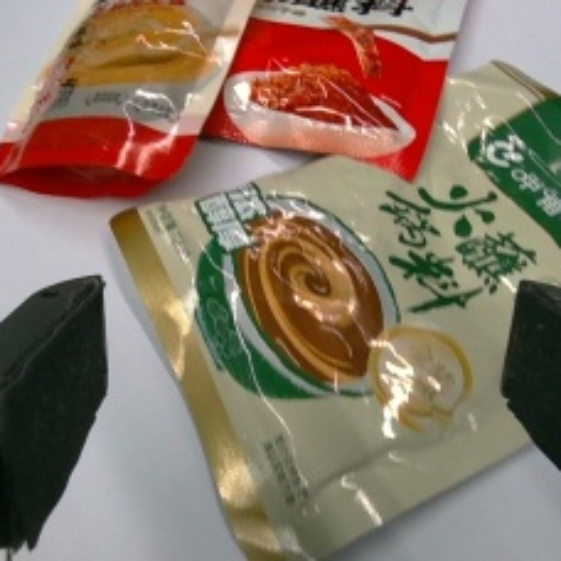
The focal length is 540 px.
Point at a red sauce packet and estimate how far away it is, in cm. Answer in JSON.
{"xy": [330, 92], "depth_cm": 20.3}
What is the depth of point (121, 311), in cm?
17.2
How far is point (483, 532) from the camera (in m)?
0.131
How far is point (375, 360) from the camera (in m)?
0.147
